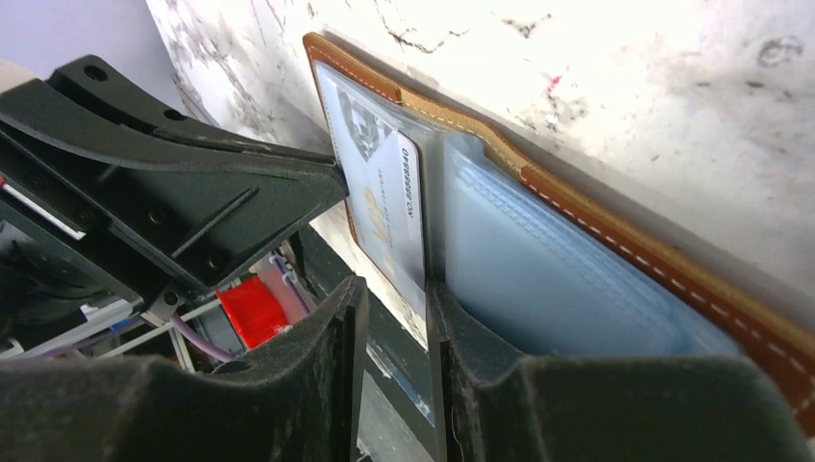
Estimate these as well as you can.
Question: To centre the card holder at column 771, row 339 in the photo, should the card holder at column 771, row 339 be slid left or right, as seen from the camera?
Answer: Left.

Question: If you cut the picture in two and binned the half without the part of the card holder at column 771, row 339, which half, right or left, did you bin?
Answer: Left.

